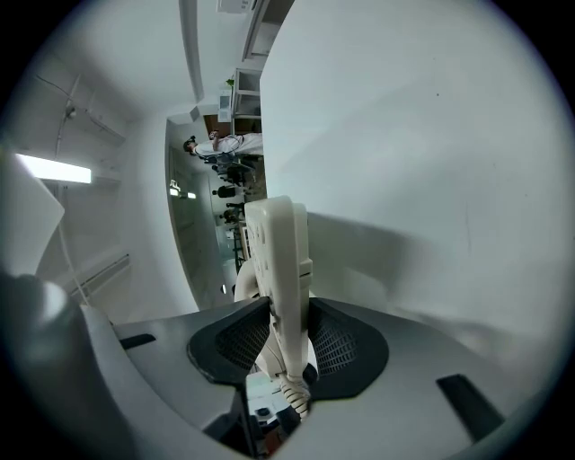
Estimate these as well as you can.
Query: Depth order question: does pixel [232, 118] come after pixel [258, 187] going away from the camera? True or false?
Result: false
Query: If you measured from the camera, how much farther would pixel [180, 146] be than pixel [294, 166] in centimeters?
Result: 286 cm
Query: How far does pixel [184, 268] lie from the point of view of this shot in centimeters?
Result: 248 cm
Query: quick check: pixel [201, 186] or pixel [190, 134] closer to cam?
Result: pixel [190, 134]
